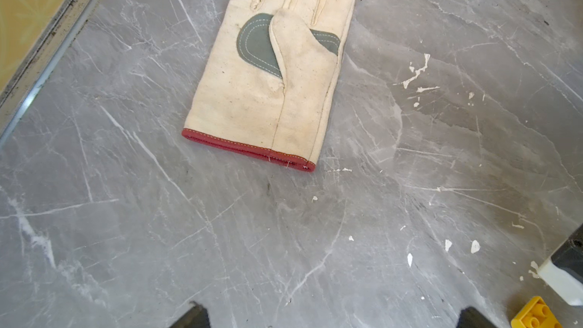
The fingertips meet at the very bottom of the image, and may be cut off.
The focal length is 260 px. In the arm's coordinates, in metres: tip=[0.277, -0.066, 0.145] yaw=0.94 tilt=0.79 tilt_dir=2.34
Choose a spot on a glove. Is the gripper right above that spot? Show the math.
Glove: pixel (259, 112)
Spot straight below the gripper: (303, 287)
Gap right in the picture ≈ -0.048 m
Gap up in the picture ≈ 0.152 m
Picture right, in the arm's axes = (cos(yaw), sin(yaw)) = (cos(0.94), sin(0.94)) = (0.590, 0.808)
Picture up, in the arm's axes = (-sin(yaw), cos(yaw)) = (-0.808, 0.590)
Move = gap right × picture right + gap up × picture up = -0.048 × (0.590, 0.808) + 0.152 × (-0.808, 0.590) = (-0.151, 0.051) m
New position = tip + move = (0.277, -0.066) + (-0.151, 0.051) = (0.126, -0.015) m
Length of the move = √((-0.151)² + 0.051²) = 0.159 m
Lined up (within 0.02 m)? 0.159 ≥ 0.02, so no
